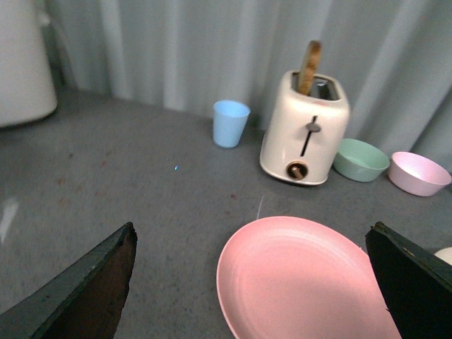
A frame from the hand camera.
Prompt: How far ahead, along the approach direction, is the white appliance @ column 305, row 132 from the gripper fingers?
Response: 14.6 inches

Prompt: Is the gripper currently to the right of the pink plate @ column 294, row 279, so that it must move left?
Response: no

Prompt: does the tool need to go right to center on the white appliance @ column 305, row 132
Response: yes

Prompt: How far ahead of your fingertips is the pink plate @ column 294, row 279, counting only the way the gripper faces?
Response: 7.1 inches

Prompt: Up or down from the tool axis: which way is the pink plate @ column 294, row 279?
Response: down

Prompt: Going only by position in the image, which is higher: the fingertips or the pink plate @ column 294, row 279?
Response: the fingertips

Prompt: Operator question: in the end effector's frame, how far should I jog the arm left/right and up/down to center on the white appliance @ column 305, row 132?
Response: right: 5.0 inches, down: 4.3 inches

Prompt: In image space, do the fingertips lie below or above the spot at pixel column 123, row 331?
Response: above

